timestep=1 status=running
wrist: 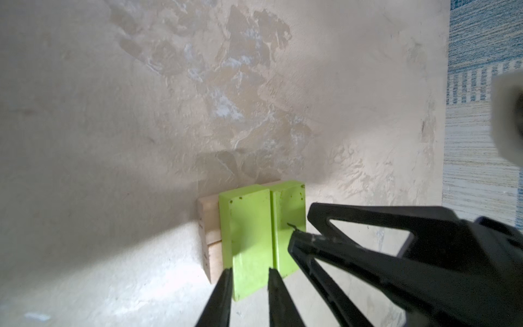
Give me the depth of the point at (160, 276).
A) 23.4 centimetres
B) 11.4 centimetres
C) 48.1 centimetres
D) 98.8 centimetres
B
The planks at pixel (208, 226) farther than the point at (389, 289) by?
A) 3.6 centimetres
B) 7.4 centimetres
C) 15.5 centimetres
A
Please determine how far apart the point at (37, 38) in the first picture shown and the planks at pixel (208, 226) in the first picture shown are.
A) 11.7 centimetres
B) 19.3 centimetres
A
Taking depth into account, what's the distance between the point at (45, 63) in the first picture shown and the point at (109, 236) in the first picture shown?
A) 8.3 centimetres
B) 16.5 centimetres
A
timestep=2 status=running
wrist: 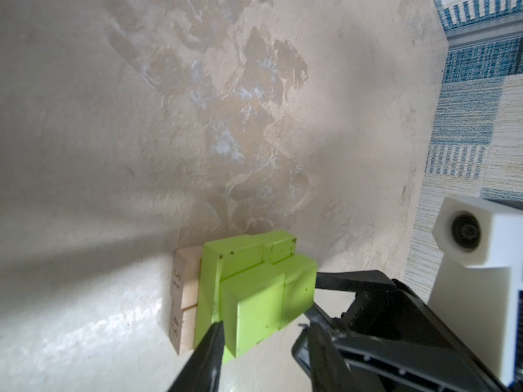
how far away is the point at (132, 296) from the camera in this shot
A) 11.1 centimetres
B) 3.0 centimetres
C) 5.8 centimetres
A
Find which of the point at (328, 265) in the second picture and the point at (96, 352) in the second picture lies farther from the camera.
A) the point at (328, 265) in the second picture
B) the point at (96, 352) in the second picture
A
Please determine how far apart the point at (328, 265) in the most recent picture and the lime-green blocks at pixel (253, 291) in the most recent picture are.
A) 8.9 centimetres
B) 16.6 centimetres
B
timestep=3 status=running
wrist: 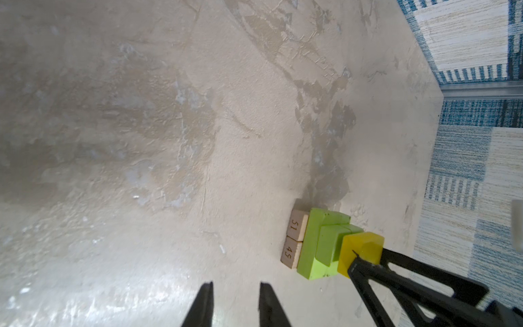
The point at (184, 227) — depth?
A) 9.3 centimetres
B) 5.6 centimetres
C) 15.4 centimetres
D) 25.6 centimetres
C
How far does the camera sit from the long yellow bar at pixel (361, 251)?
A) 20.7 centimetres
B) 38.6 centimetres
A
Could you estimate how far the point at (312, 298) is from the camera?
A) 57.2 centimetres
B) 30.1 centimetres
B
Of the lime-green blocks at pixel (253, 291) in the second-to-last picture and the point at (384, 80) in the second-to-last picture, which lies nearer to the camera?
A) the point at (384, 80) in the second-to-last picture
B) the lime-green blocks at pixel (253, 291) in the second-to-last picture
B
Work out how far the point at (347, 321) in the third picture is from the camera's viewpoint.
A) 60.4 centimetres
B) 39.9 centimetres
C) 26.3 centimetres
B
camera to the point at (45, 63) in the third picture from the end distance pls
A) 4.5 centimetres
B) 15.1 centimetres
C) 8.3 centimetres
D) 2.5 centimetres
C
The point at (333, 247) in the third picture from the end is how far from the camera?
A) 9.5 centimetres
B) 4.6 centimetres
A
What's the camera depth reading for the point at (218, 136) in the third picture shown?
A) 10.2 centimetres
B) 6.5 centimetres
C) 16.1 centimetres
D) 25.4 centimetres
C
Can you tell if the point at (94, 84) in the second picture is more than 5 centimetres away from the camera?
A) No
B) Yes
B
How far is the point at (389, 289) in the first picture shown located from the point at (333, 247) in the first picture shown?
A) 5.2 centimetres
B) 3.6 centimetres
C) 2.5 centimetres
C
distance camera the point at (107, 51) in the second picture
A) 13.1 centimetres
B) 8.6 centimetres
B
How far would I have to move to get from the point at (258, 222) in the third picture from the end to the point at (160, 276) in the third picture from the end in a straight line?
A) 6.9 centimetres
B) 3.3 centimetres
A
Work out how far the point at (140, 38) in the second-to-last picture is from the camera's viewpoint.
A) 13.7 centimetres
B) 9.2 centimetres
B
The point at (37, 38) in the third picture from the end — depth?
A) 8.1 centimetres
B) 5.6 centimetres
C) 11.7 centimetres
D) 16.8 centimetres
A
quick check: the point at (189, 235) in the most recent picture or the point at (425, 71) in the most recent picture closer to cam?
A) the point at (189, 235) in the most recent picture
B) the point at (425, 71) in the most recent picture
A
